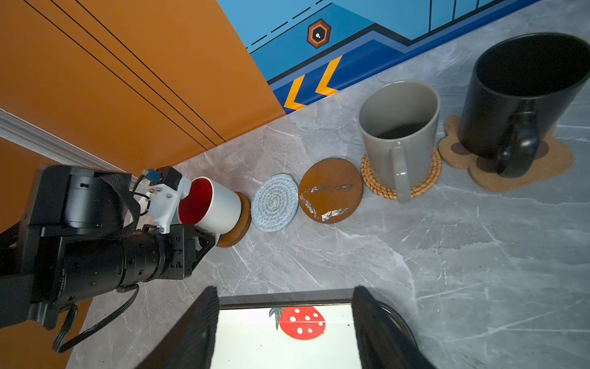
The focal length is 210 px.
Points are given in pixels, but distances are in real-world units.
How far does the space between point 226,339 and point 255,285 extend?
0.081m

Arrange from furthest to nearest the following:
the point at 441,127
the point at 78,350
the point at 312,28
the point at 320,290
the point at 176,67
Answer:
the point at 78,350
the point at 176,67
the point at 312,28
the point at 441,127
the point at 320,290

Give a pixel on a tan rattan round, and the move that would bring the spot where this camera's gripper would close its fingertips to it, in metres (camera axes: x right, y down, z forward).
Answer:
(426,184), offset (0.191, -0.043, 0.189)

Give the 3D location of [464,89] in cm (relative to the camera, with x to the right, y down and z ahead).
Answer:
(27.8, -13.1, 32.4)

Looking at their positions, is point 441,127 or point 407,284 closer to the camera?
point 407,284

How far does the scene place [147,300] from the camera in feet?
1.434

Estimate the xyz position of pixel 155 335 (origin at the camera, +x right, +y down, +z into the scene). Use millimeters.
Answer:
(-248, 276, 388)

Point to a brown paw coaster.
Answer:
[523, 178]

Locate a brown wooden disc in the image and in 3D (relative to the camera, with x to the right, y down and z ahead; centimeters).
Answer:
(240, 224), at (-9.0, 8.1, 39.6)

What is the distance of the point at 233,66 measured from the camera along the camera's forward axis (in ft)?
1.428

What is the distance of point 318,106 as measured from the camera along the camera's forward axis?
0.464 meters

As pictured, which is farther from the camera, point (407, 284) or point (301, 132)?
point (301, 132)

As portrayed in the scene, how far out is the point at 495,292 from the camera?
8.34 inches

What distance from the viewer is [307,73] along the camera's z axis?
17.75 inches

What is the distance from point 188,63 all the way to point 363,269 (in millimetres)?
478

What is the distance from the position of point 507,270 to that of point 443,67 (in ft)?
1.012

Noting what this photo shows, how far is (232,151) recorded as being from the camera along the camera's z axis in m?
0.540

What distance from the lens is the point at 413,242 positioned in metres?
0.264

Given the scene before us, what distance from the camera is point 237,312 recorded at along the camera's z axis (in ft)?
1.047

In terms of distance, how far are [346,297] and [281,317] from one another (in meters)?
0.096
